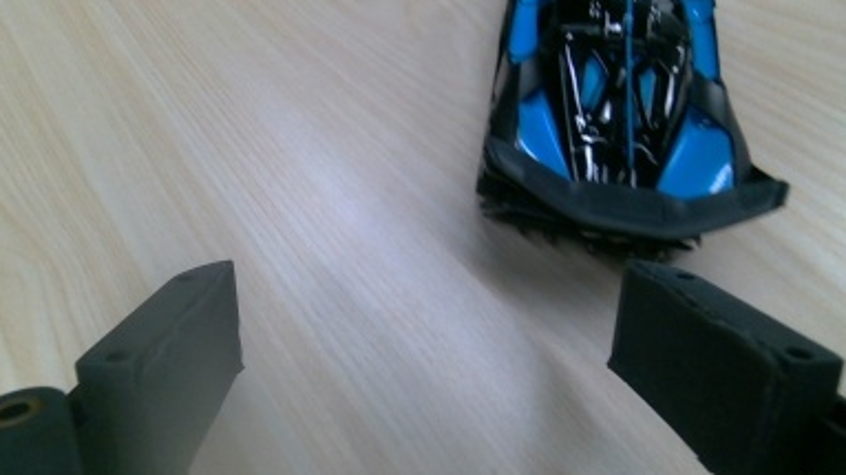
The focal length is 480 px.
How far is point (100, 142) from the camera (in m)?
0.17
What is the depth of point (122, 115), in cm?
17.4
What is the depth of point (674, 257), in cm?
13.7
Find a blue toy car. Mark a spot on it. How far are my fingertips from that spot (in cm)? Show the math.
Where the fingertips would meet: pixel (421, 283), depth ≈ 11.2 cm
Blue toy car: pixel (617, 162), depth ≈ 12.0 cm
Ahead = object depth - fingertip depth = 12.0 - 11.2 = 0.8 cm
Right of the fingertips ≈ 5.0 cm
Down from the fingertips ≈ -3.0 cm
Total distance = √(ahead² + right² + down²) = √(0.8² + 5.0² + (-3.0)²) = 5.9 cm
